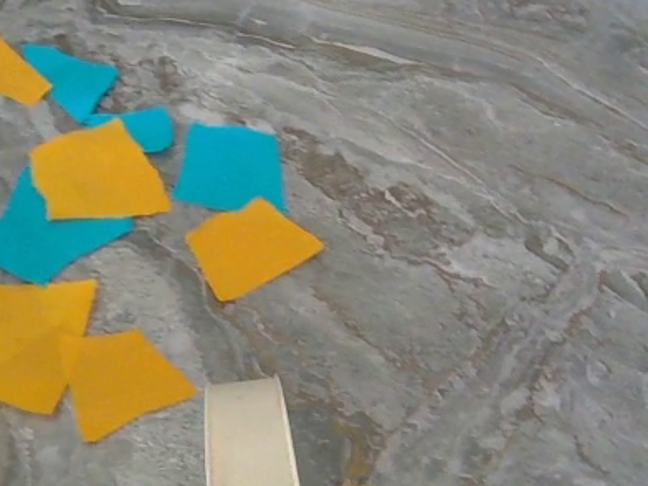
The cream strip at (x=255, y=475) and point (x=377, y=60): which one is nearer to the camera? cream strip at (x=255, y=475)
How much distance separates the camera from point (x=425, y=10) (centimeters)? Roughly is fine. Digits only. 43
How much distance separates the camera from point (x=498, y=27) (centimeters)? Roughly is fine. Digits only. 43
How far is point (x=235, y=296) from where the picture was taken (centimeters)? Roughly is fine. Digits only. 31
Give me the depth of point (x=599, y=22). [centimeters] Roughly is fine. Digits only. 44
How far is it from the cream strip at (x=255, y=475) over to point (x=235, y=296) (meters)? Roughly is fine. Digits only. 0.21
